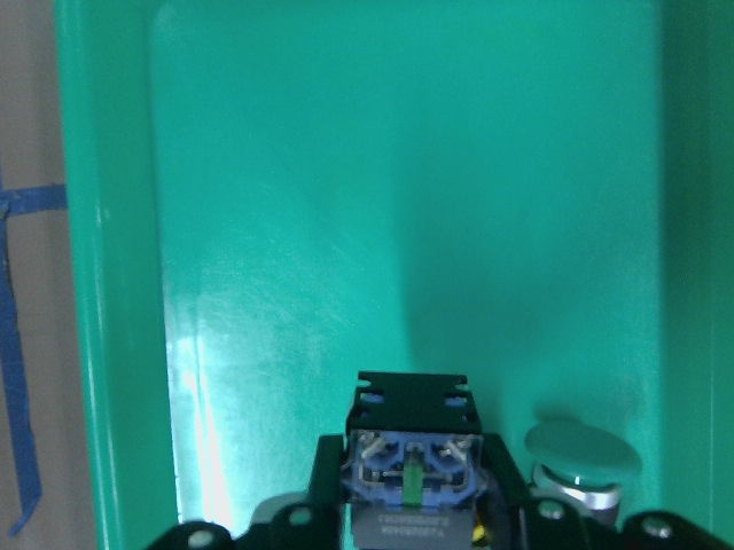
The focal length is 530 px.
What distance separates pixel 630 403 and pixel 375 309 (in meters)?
0.104

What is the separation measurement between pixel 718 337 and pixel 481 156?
0.369ft

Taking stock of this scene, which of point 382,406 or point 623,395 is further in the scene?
point 623,395

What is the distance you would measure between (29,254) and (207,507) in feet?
0.404

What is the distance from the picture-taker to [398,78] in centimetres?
20.0

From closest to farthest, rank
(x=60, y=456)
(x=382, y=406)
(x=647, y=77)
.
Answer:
(x=382, y=406)
(x=647, y=77)
(x=60, y=456)

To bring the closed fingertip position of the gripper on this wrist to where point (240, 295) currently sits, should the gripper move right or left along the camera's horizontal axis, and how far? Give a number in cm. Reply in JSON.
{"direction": "left", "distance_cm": 6.2}

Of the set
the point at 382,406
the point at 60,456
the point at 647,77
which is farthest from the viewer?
the point at 60,456

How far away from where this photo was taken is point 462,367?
0.679 feet

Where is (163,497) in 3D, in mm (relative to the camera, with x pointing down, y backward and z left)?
(87, -209, 81)

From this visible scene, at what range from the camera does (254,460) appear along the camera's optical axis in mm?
212

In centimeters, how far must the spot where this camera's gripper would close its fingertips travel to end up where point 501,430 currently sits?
6.2

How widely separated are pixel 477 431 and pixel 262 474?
11.0 centimetres

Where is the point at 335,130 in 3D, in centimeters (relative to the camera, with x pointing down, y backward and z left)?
(-5.5, -20.2, 1.3)

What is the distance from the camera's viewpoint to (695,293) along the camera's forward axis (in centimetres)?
20.0

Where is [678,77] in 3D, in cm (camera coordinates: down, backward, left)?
(-7.3, -19.5, -11.3)

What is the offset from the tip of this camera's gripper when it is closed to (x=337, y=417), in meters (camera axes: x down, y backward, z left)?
(-0.002, -0.050, 0.024)

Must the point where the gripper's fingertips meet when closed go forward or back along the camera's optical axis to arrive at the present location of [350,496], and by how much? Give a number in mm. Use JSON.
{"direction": "back", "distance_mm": 27}

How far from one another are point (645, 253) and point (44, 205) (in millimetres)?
233

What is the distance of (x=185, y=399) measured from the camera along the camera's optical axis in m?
0.211

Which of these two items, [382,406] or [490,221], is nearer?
[382,406]

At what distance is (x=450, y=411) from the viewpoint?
0.145 metres

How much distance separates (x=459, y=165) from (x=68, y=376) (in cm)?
17.6

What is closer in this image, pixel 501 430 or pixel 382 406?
pixel 382 406

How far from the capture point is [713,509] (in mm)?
205

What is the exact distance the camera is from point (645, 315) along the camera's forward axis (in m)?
0.202

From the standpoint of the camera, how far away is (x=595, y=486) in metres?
0.178
